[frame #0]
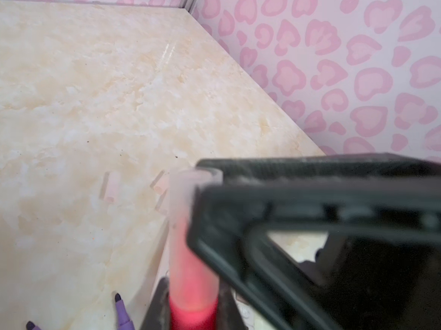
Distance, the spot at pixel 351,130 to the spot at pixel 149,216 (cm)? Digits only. 55.5
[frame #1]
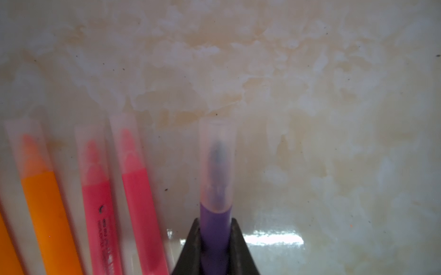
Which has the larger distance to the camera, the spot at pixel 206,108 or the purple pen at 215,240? spot at pixel 206,108
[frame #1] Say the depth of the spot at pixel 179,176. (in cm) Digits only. 11.1
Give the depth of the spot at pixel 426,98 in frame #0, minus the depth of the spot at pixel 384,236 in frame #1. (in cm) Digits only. 45.4
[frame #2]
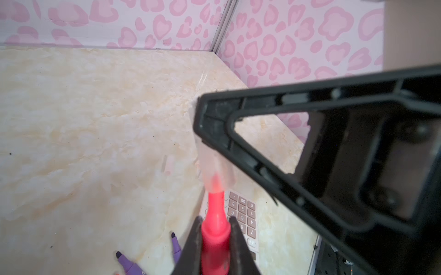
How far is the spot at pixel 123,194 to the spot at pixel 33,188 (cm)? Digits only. 11.0
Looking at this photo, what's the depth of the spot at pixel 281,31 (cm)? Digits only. 58.8
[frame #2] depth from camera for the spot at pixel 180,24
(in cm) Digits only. 57.9
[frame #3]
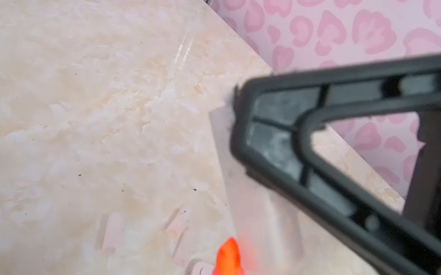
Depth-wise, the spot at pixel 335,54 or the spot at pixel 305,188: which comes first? spot at pixel 305,188
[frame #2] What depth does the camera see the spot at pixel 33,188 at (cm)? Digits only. 21.1
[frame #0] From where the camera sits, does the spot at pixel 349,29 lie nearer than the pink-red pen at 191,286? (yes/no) no
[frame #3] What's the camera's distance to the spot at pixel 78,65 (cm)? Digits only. 44.8
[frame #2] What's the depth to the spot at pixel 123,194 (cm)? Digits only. 25.2
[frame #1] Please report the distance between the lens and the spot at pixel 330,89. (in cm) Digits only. 11.4
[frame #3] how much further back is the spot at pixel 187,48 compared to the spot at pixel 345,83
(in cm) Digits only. 54.2
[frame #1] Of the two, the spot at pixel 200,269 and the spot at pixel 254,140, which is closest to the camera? spot at pixel 200,269
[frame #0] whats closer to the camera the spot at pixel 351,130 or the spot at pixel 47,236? spot at pixel 47,236
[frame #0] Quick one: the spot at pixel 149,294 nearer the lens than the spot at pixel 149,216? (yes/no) yes
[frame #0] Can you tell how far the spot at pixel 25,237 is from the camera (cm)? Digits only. 23.5
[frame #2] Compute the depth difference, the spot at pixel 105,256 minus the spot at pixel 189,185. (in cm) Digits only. -10.4
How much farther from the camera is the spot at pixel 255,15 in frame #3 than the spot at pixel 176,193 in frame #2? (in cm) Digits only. 48.2
